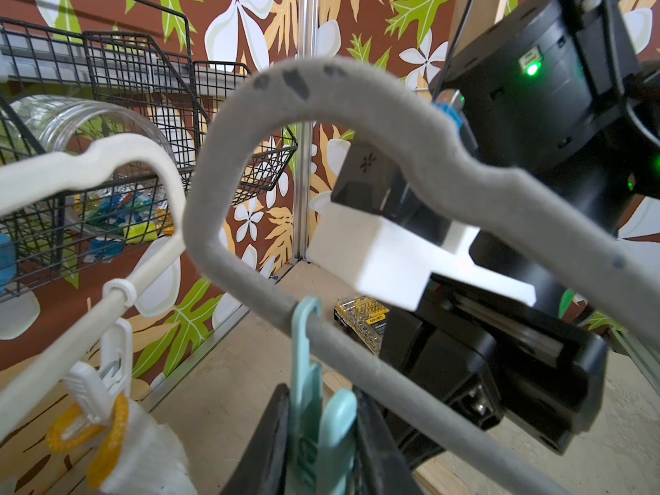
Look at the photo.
Measure how far point (62, 285) and point (593, 189) are from each other. In cm, please. Return JSON.
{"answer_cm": 42.6}
What's the depth to point (607, 153)? In cm, please. Return JSON.
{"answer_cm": 12.9}
What distance separates point (71, 473) from point (321, 138)? In cm, please. Return JSON.
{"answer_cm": 67.6}
What's the spatial distance between point (607, 153) and point (165, 368)? In cm, please. Return JSON.
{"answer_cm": 53.7}
